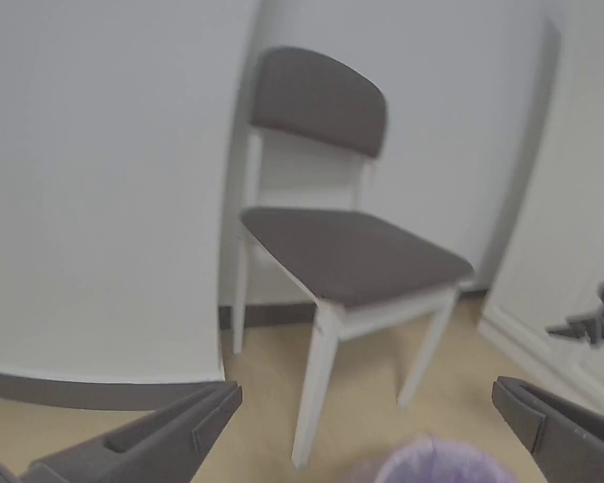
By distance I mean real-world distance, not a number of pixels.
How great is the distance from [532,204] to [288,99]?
952 millimetres

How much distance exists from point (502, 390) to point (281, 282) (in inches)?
31.66

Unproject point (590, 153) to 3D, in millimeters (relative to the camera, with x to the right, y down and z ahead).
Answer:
(957, -322, 571)

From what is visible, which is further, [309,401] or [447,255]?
[447,255]

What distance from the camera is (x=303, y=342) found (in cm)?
84.8

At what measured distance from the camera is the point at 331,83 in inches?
23.10

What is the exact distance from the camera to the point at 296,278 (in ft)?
1.182

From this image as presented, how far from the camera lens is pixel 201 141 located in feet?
1.299

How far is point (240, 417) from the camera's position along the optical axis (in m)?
0.564

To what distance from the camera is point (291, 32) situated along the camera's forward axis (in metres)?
0.588

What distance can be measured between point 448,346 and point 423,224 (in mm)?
492

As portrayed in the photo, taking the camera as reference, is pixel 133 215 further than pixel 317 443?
No

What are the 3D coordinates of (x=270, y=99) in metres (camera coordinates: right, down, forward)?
(-0.073, -0.293, 0.533)

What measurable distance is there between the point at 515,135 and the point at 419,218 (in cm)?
65.7

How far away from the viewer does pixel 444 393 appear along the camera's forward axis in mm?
673

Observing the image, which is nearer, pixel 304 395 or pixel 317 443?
pixel 304 395

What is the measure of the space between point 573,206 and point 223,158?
1.076 metres

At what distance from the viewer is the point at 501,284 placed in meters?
0.917

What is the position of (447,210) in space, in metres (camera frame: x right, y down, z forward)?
(0.573, -0.129, 0.968)

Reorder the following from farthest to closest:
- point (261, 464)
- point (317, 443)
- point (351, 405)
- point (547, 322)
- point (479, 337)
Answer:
point (479, 337), point (547, 322), point (351, 405), point (317, 443), point (261, 464)

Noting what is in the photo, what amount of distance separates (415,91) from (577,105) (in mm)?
634

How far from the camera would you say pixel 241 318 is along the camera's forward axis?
72.0 cm

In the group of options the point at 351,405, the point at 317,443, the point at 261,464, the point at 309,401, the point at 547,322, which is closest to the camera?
the point at 309,401
